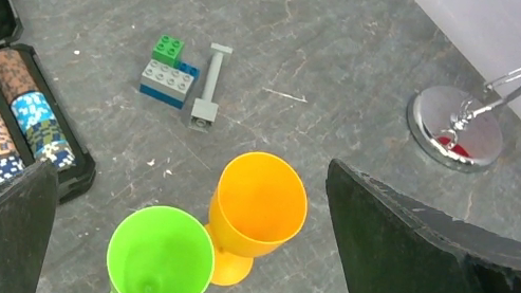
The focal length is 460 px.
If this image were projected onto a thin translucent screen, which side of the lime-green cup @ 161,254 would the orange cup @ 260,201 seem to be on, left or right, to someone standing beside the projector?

Right

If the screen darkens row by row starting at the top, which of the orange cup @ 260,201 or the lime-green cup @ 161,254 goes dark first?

The orange cup

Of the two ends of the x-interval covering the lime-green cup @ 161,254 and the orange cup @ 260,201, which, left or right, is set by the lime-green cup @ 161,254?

Left

